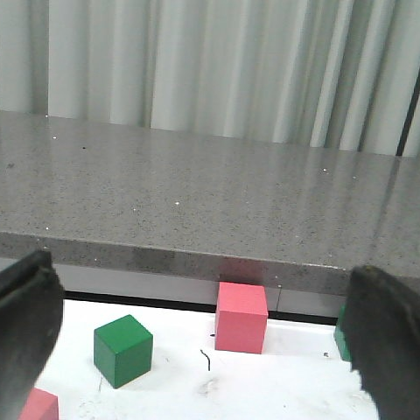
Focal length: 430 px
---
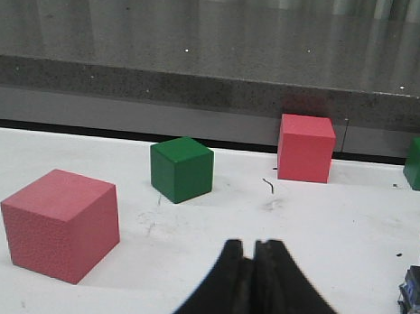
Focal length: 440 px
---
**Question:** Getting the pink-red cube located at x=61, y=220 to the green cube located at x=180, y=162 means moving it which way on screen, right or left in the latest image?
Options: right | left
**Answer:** right

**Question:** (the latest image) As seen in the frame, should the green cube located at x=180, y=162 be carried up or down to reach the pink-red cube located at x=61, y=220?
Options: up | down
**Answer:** down

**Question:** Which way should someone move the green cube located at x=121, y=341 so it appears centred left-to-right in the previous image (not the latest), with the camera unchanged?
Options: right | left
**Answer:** right

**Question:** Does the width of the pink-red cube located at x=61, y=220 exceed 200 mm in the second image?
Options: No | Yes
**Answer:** No

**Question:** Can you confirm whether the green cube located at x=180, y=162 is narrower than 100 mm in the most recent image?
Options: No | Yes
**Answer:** Yes

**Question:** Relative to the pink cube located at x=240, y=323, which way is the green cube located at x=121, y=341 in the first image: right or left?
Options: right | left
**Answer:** left

